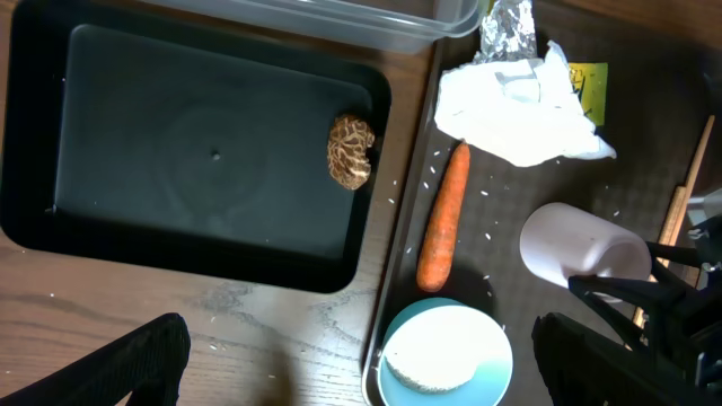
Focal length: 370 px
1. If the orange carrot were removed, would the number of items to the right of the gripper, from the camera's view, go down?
yes
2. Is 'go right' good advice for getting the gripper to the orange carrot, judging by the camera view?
yes
